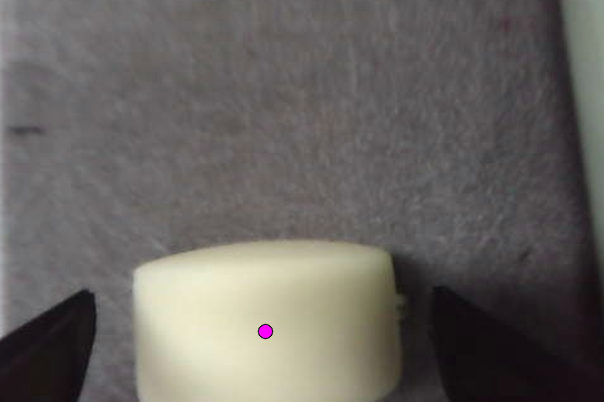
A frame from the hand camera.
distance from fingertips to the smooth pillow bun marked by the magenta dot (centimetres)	0.9
